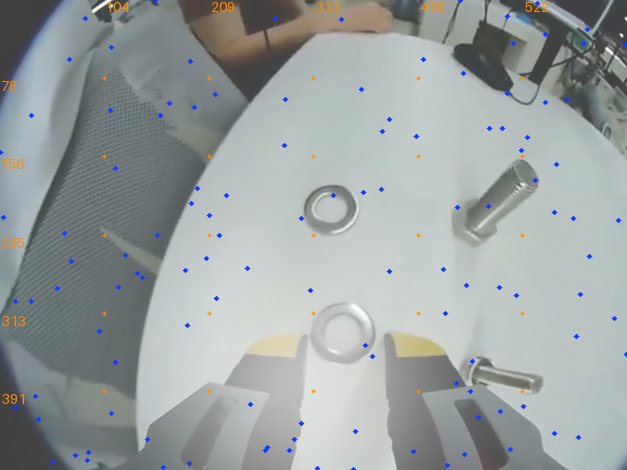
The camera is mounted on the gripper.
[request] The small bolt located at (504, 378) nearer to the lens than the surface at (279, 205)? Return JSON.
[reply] {"result": true}
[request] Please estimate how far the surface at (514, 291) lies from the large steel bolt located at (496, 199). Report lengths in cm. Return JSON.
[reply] {"result_cm": 7.4}
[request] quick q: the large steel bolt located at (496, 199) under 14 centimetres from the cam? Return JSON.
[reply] {"result": true}
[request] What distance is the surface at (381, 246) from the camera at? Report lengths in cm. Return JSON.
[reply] {"result_cm": 14.1}
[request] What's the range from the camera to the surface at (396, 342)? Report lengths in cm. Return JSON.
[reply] {"result_cm": 9.0}
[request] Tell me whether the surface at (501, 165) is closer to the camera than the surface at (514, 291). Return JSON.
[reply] {"result": false}
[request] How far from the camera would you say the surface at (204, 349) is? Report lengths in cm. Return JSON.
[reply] {"result_cm": 12.9}
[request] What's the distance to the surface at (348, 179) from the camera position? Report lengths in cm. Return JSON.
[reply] {"result_cm": 16.2}
